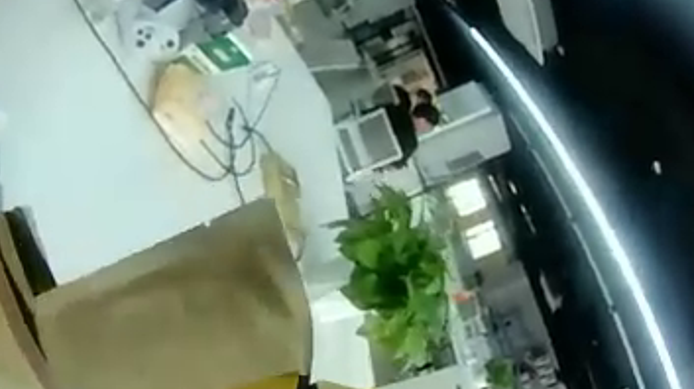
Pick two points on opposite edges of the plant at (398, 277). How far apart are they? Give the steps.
Real span ≈ 20.1 cm
Edge pixels: (348, 282), (446, 273)
Span in pixels = √((446 − 348)² + (282 − 273)²) = 98 px
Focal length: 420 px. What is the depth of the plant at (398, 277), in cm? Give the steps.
Distance from the camera = focal length × real span / span in pixels = 420 × 20.1 / 98 = 86.1 cm
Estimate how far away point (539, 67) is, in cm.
411.3
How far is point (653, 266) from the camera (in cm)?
298.4
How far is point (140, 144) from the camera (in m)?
0.586
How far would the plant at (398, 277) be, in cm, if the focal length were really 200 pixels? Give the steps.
Distance from the camera = focal length × real span / span in pixels = 200 × 20.1 / 98 = 41.0 cm
